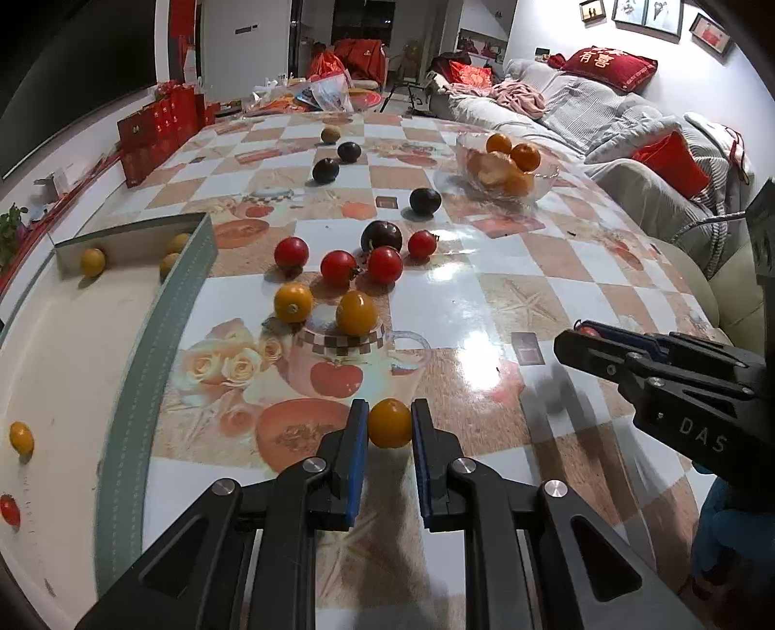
Question: Does the red tomato at pixel (386, 267) surpass 47 millimetres in width?
[A] Yes
[B] No
Answer: B

